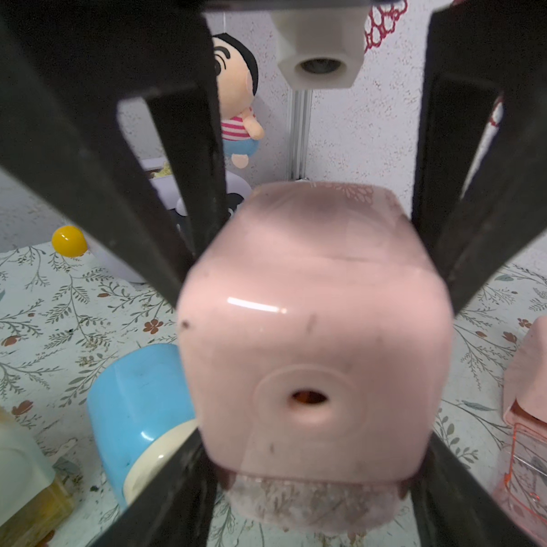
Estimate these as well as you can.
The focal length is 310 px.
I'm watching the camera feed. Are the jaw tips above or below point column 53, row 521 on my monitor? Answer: Above.
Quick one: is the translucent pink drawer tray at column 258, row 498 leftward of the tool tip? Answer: Yep.
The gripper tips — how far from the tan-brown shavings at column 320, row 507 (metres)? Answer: 0.019
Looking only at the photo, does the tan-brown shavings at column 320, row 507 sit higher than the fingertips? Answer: Nope.
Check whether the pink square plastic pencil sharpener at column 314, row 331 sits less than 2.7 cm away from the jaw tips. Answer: Nope.
